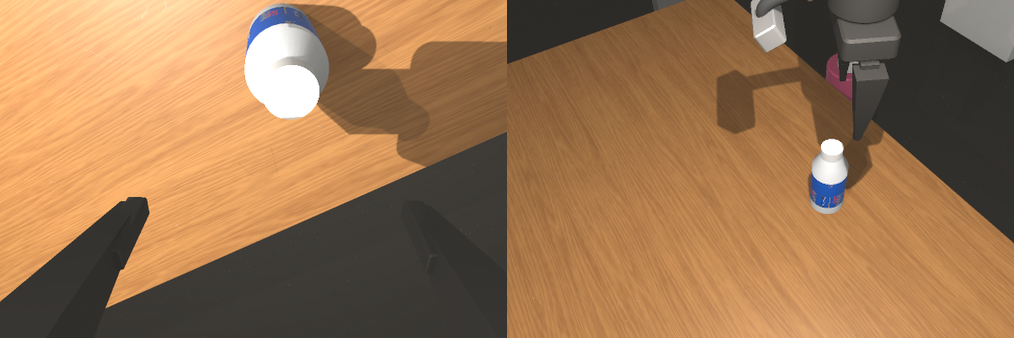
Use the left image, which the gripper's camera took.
What depth does the camera see the bottle at in meters? Leave out the unit. Answer: 0.207
The gripper needs to line up with the bottle; what side-to-side move does that take in meters? Leave out the unit. Positive means right. Answer: 0.005
On the wrist camera, does the arm need to shift up or down to be pointed dead at the bottle? Answer: up
